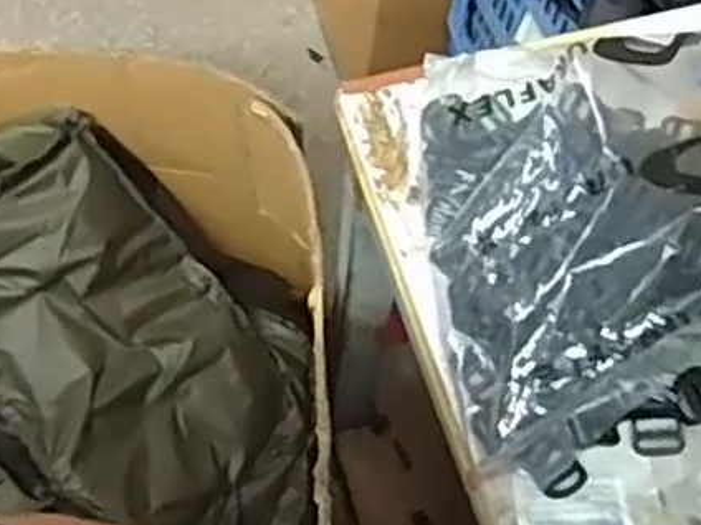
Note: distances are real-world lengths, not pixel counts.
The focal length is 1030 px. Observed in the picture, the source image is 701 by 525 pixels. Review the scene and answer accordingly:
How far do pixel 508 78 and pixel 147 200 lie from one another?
615 mm

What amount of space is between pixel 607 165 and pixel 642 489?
173 millimetres

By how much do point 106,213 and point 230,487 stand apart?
0.340 meters

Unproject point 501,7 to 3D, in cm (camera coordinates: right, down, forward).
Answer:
(15.9, -27.1, 109.3)

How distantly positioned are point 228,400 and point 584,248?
2.157ft

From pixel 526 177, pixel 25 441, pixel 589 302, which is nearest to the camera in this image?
pixel 589 302

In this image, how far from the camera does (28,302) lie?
1.052 meters

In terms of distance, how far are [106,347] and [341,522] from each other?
0.319 meters

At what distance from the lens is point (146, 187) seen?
115.3 centimetres

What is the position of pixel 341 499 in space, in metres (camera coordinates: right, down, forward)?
(-0.012, 0.261, 1.148)

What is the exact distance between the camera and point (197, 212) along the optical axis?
1150 millimetres

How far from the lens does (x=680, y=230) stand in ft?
1.739

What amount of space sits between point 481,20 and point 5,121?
522 mm

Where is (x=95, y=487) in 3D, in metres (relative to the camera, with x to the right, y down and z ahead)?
(-0.262, 0.230, 1.051)

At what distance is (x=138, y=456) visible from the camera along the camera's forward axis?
42.47 inches

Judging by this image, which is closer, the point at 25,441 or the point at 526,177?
the point at 526,177

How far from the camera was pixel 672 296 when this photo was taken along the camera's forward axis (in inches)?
21.17

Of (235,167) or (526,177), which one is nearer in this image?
(526,177)

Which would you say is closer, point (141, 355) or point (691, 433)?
point (691, 433)

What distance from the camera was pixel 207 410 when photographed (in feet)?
3.677

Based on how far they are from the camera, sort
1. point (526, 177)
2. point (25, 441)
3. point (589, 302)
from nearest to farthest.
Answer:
point (589, 302) < point (526, 177) < point (25, 441)

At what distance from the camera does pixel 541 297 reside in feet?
1.803

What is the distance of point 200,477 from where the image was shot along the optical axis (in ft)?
3.626
